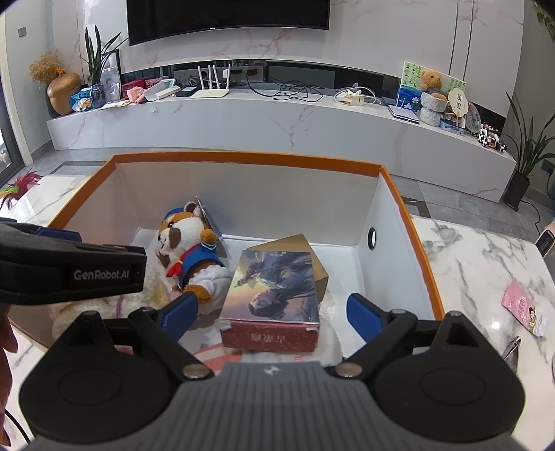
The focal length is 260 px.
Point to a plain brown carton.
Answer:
(319, 273)

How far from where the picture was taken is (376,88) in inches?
48.22

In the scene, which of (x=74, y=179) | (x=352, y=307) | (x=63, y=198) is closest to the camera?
(x=352, y=307)

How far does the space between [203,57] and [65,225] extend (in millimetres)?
1503

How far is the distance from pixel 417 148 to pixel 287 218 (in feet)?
3.852

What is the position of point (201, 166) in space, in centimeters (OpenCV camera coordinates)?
(-7.2, -6.7, 24.9)

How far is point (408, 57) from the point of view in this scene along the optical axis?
100.4cm

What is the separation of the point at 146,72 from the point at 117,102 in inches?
11.18

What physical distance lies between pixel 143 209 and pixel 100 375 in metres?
0.281

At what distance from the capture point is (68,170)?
1.343 m

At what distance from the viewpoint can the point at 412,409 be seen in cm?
4.0

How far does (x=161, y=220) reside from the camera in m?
0.304

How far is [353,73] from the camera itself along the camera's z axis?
3.916ft

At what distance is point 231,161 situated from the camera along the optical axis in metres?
0.243

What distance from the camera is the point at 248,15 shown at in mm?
963

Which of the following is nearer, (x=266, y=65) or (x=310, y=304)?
(x=310, y=304)

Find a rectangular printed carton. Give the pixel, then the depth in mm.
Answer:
[274, 295], 158 mm

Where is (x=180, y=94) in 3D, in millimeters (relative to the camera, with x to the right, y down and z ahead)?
(-531, -792, 1268)

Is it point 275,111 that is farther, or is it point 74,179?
point 275,111
